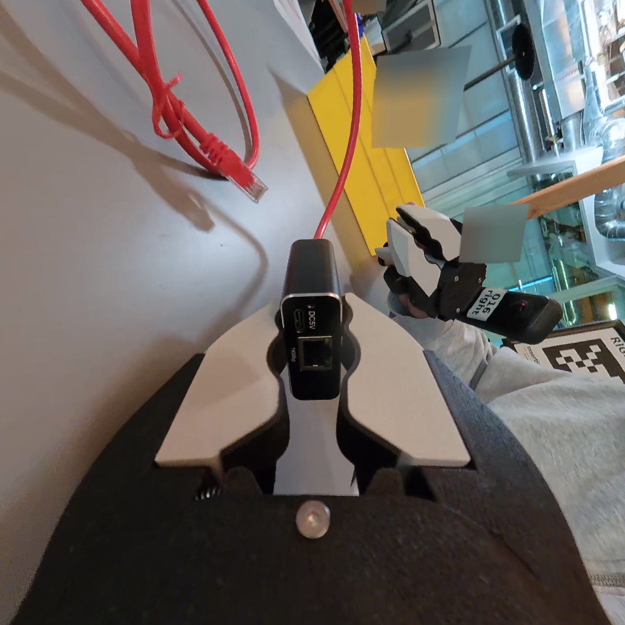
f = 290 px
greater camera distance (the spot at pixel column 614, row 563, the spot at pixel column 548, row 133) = spot at pixel column 548, row 133
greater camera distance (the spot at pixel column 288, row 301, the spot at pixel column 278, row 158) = spot at pixel column 278, row 158
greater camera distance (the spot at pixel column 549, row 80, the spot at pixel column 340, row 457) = spot at pixel column 549, row 80
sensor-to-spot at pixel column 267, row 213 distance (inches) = 8.8
